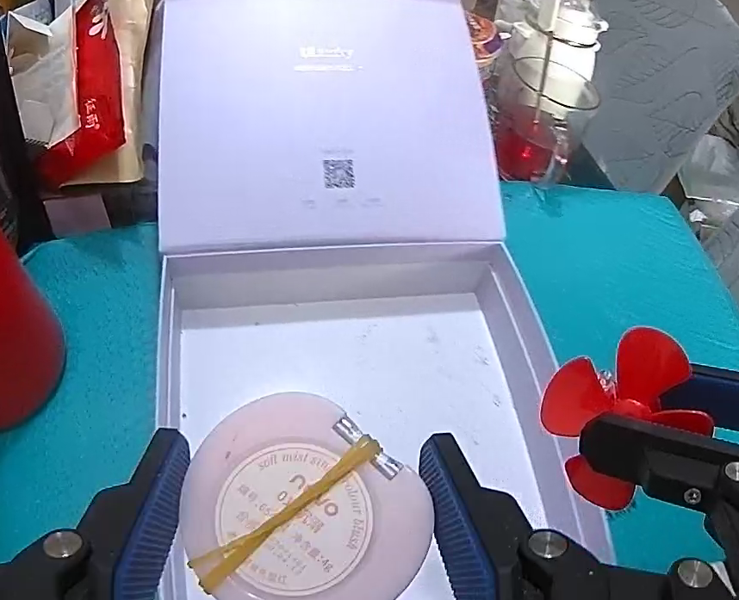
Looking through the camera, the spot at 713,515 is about 100 mm away.
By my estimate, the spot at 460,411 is 328 mm from the camera.
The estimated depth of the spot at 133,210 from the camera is 357 mm.
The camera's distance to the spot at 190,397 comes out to 302 mm.
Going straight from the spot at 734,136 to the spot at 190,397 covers 2062 mm.
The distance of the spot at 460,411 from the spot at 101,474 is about 223 mm.
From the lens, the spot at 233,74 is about 314 mm away.
